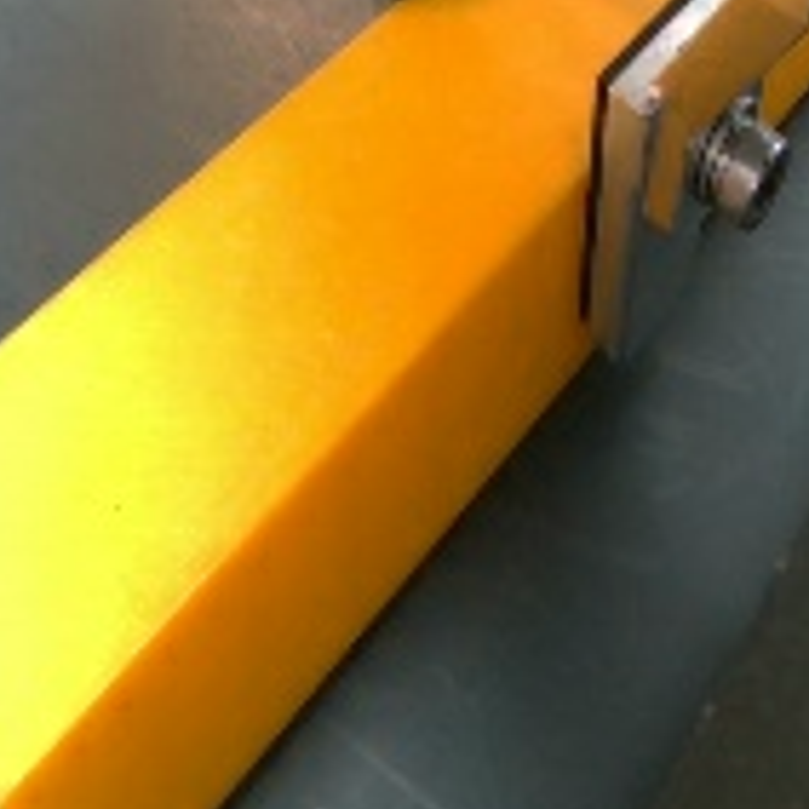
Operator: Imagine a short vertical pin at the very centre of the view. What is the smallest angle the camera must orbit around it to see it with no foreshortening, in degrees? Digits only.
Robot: 59
